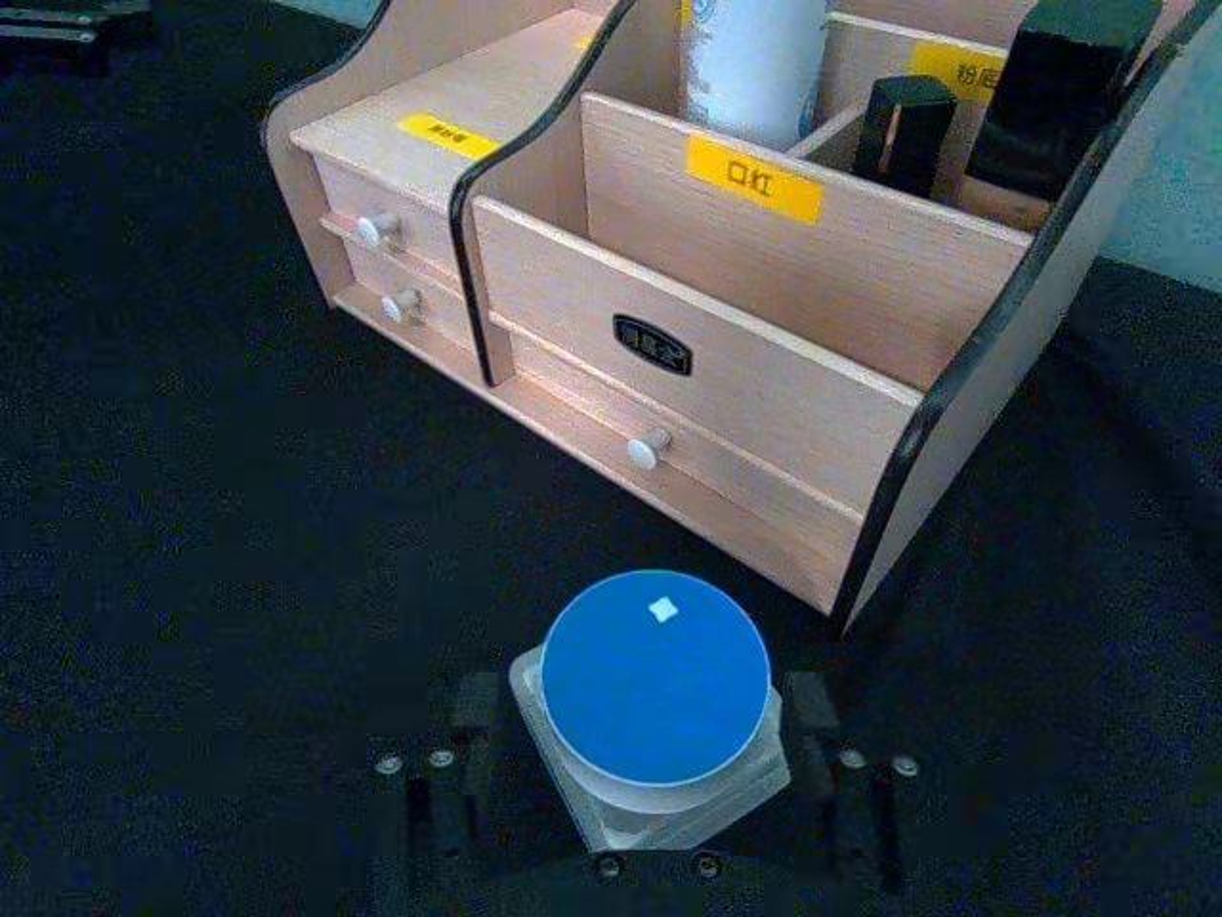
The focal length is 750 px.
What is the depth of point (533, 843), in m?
0.203
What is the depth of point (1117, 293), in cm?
34.1
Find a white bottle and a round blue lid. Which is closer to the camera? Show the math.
White bottle: pixel (753, 52), depth ≈ 23.1 cm
Round blue lid: pixel (655, 660), depth ≈ 17.6 cm
Compare the depths: 17.6 < 23.1
Closer to the camera: round blue lid
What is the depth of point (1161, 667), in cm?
22.5
